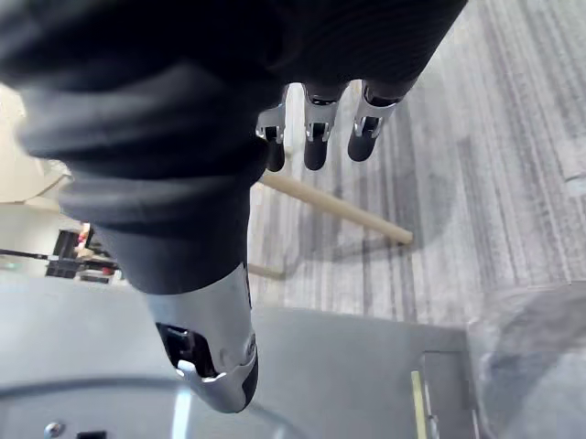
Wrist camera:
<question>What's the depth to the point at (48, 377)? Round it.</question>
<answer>Close to 15 centimetres.</answer>
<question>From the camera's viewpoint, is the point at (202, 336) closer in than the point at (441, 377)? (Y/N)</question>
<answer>Y</answer>
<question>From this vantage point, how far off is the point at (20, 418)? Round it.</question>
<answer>Around 14 centimetres.</answer>
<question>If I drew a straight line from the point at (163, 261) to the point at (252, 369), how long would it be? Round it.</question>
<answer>Around 5 centimetres, point to point.</answer>
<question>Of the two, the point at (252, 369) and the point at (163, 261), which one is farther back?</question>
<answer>The point at (252, 369), by depth.</answer>
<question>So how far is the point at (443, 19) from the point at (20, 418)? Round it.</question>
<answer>It's about 24 centimetres.</answer>
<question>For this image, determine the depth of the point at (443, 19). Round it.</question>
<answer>The camera is 6 centimetres from the point at (443, 19).</answer>
